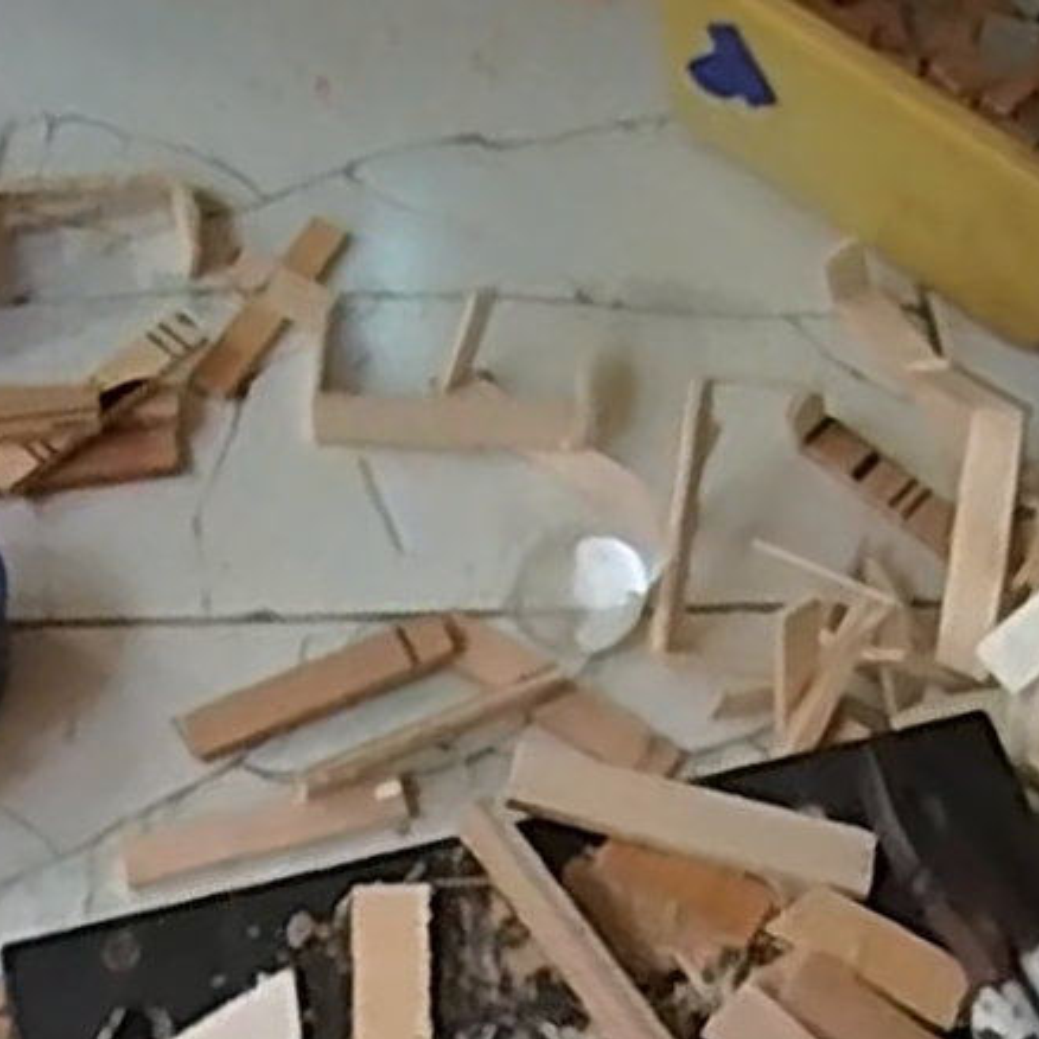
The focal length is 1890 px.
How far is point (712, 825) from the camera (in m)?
0.508
